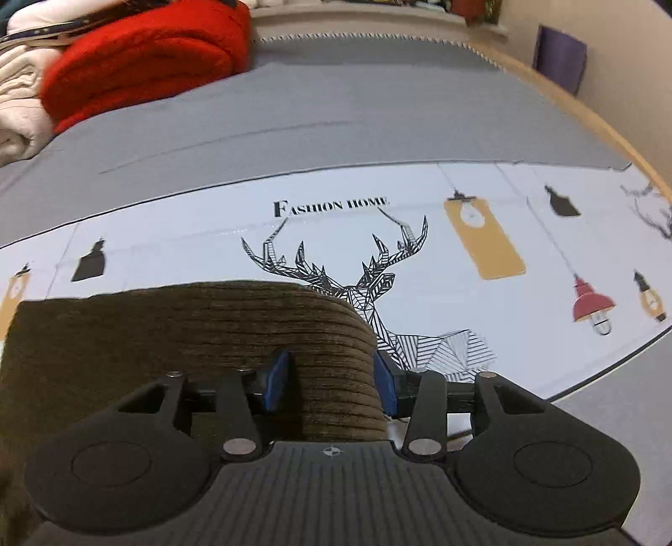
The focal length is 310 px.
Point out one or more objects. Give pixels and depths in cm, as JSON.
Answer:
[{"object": "red folded blanket", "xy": [147, 59], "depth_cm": 48.0}, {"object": "folded brown corduroy pants", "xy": [177, 336], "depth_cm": 13.5}, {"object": "grey bed", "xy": [336, 109], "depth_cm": 48.0}, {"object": "white printed sheet", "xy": [441, 261], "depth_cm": 28.4}]

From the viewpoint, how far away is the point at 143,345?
0.133 meters

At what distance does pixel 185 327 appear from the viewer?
0.446 feet

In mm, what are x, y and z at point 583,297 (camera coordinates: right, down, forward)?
(262, 16, 253)

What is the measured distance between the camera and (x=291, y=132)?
43.3 cm

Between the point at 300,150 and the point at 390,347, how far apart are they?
11.76 inches

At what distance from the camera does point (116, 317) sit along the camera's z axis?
5.39 inches

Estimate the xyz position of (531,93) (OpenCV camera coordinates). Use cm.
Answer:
(55.6, -53.0, 63.2)

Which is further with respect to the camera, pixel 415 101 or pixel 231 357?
pixel 415 101

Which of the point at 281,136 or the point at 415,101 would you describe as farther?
the point at 415,101

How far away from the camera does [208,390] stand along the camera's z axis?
87 mm

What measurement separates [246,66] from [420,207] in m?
0.626

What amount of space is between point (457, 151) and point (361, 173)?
16.1 cm

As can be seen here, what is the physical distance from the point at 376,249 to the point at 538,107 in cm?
66.4

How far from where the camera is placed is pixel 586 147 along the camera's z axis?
456 mm

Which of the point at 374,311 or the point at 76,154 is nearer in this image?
the point at 374,311

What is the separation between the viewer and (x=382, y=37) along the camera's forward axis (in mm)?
929

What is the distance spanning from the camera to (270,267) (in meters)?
0.284
